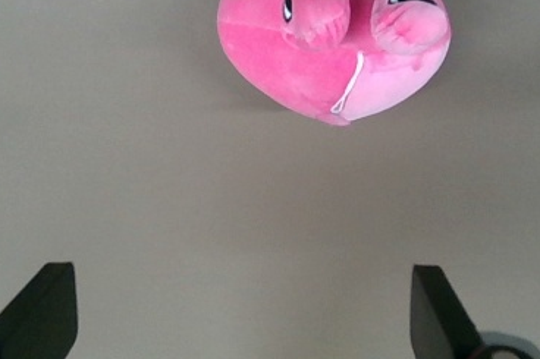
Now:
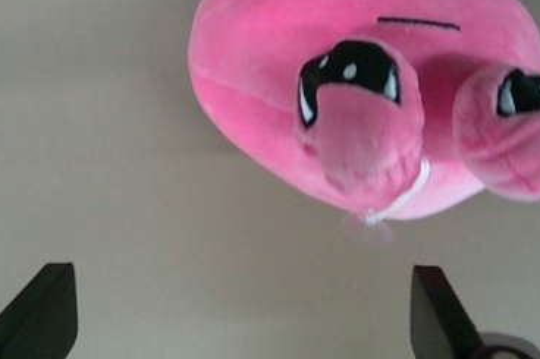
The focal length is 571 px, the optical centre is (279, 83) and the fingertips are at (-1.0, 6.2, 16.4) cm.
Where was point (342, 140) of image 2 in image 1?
[303, 11]
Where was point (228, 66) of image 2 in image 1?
[242, 11]
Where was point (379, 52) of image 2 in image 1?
out of view
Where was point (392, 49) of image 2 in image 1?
out of view
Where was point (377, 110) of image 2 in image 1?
out of view
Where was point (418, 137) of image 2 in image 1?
[346, 13]
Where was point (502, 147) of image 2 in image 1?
[390, 19]
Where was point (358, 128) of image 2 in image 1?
[311, 3]
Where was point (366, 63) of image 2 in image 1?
out of view
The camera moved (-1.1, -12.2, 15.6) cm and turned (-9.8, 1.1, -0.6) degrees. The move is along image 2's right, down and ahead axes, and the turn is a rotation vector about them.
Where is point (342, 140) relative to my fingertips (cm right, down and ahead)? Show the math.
In image 1: (303, 11)
Lens distortion: small
Corrected for the turn = (303, 11) rotated by (9.8, -1.1, 0.6) degrees = (294, -91)
Disparity in y = -91 - 140 = -231 px
Pixels from centre = -91 - 83 = -174 px
Depth = (focal length * move down - pixels from centre * move ahead) / disparity = (571 * (-12.2) - (-174) * 15.6) / (-231) = (-6966.2 - (-2714.4)) / (-231) = -4251.8 / (-231) = 18.4 cm
Right of the camera = (x - centre x) * depth / focal length = (342 - 279) * 18.4 / 571 = 2.0 cm
Down from the camera = (y - centre y) * depth / focal length = (140 - 83) * 18.4 / 571 = 1.8 cm
From the fingertips = (right, down, depth) - fingertips = (2.0, 1.8, 18.4) - (-1.0, 6.2, 16.4) = (3.0, -4.4, 2.0) cm
If I closed now, would that point be between the fingertips? no
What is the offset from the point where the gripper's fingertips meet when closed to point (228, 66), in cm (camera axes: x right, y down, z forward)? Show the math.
In image 1: (242, 11)
Lens distortion: small
Corrected for the turn = (242, 11) rotated by (9.8, -1.1, 0.6) degrees = (231, -92)
Disparity in y = -92 - 66 = -158 px
Pixels from centre = -92 - 83 = -175 px
Depth = (focal length * move down - pixels from centre * move ahead) / disparity = (571 * (-12.2) - (-175) * 15.6) / (-158) = (-6966.2 - (-2730)) / (-158) = -4236.2 / (-158) = 26.8 cm
Right of the camera = (x - centre x) * depth / focal length = (228 - 279) * 26.8 / 571 = -2.4 cm
Down from the camera = (y - centre y) * depth / focal length = (66 - 83) * 26.8 / 571 = -0.8 cm
From the fingertips = (right, down, depth) - fingertips = (-2.4, -0.8, 26.8) - (-1.0, 6.2, 16.4) = (-1.4, -7.0, 10.4) cm
If I closed now, would that point be between the fingertips? no
